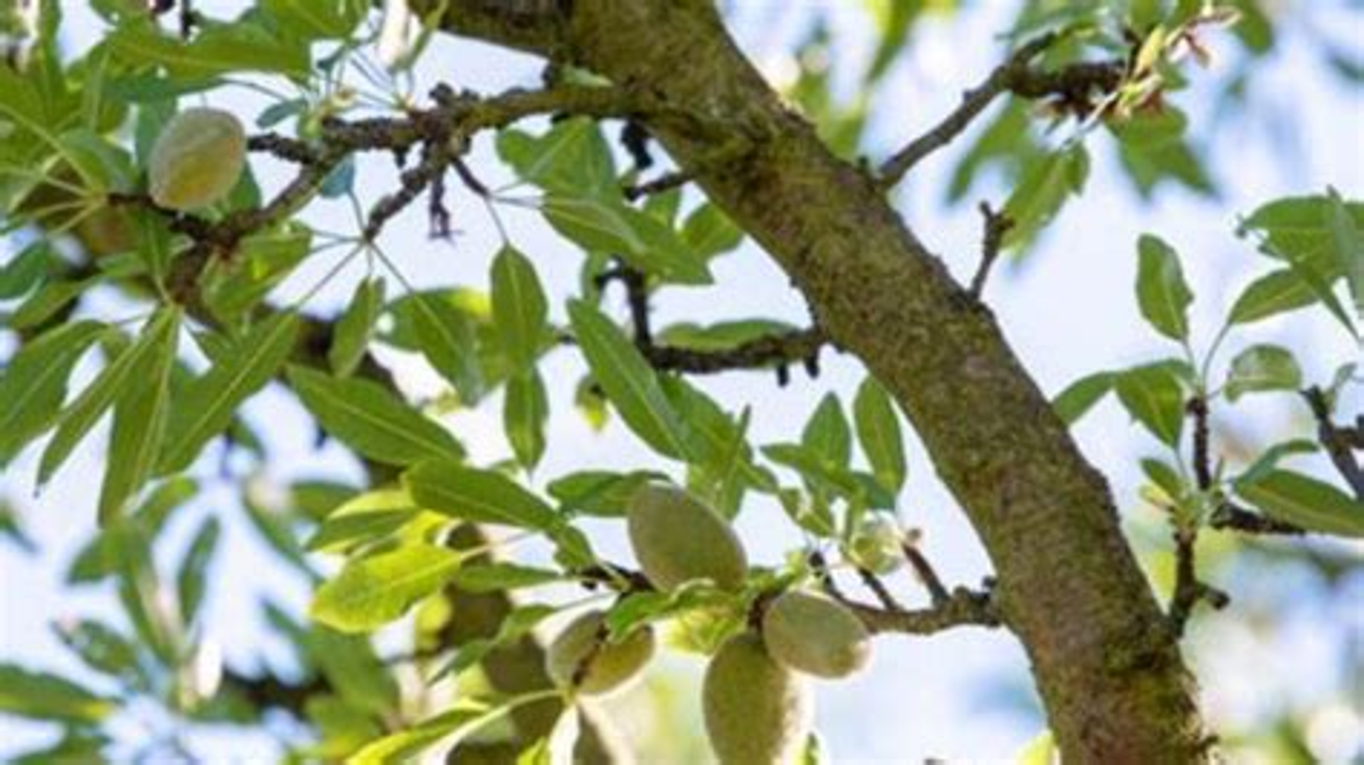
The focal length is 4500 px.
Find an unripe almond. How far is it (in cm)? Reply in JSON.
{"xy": [683, 539], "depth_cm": 123.9}
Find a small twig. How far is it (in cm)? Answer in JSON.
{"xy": [1189, 533], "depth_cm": 122.9}
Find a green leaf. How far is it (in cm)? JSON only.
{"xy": [142, 415], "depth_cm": 128.3}
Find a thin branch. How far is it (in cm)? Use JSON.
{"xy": [1017, 84], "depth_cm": 137.6}
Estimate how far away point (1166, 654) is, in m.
1.138
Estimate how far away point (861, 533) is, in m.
1.316
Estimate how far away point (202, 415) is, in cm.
131.0
